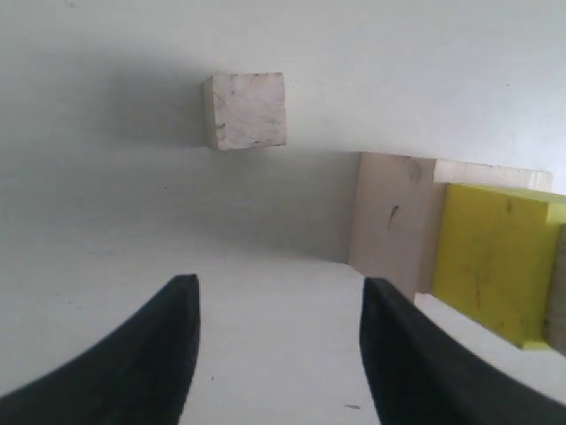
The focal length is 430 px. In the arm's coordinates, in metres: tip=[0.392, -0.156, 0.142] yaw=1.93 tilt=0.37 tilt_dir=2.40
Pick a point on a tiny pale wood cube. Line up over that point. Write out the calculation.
Tiny pale wood cube: pixel (244, 104)
Where the gripper would land: (199, 196)
Gap right in the picture: about 0.021 m
Gap up in the picture: about 0.055 m
Picture right, in the arm's axes = (cos(yaw), sin(yaw)) = (cos(1.93), sin(1.93)) = (-0.352, 0.936)
Picture up, in the arm's axes = (-sin(yaw), cos(yaw)) = (-0.936, -0.352)
Move = gap right * picture right + gap up * picture up = 0.021 * (-0.352, 0.936) + 0.055 * (-0.936, -0.352) = (-0.059, 0.000) m
New position = tip + move = (0.392, -0.156) + (-0.059, 0.000) = (0.333, -0.156) m
Distance to move = sqrt((-0.059)^2 + 0.000^2) = 0.059 m
Already lined up (within 0.02 m)? 0.059 >= 0.02, so no
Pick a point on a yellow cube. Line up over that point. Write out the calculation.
Yellow cube: pixel (496, 250)
Where the gripper would land: (199, 196)
Gap right in the picture: about 0.112 m
Gap up in the picture: about -0.008 m
Picture right, in the arm's axes = (cos(yaw), sin(yaw)) = (cos(1.93), sin(1.93)) = (-0.352, 0.936)
Picture up, in the arm's axes = (-sin(yaw), cos(yaw)) = (-0.936, -0.352)
Move = gap right * picture right + gap up * picture up = 0.112 * (-0.352, 0.936) + (-0.008) * (-0.936, -0.352) = (-0.032, 0.108) m
New position = tip + move = (0.392, -0.156) + (-0.032, 0.108) = (0.360, -0.048) m
Distance to move = sqrt((-0.032)^2 + 0.108^2) = 0.113 m
Already lined up (within 0.02 m)? 0.113 >= 0.02, so no
